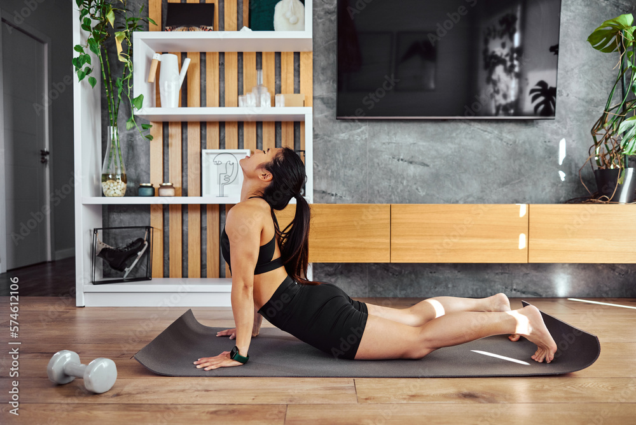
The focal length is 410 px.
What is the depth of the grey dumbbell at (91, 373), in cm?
131.6
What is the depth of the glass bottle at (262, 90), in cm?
269.1
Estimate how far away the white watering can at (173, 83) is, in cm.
269.3
